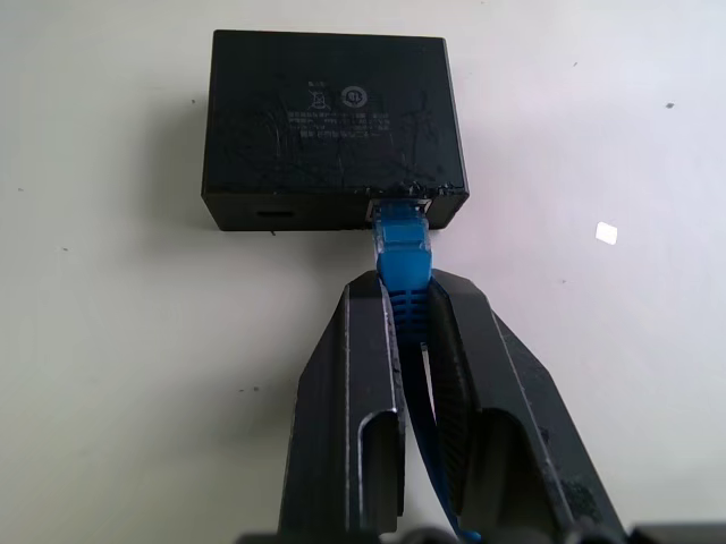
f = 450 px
**Question:** Find the depth of the spot at pixel (220, 380). In inches, please. Reply in plain English.
**Answer:** 3.8 inches or so.

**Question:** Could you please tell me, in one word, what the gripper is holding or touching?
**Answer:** Cable

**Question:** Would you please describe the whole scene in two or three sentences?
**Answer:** A black box-shaped device with faint printed markings rests on a pale surface. Dark gripper jaws are around a blue cable whose connector is at a port on the device's near side. A small white piece and a few dark specks are scattered on the surface.

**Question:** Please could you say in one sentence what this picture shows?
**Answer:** The picture shows a dark gripper with a blue cable between its jaws, its connector at the port of a black box-shaped device on a light surface.

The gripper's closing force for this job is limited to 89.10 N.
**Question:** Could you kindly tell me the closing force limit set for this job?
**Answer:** 89.10 N

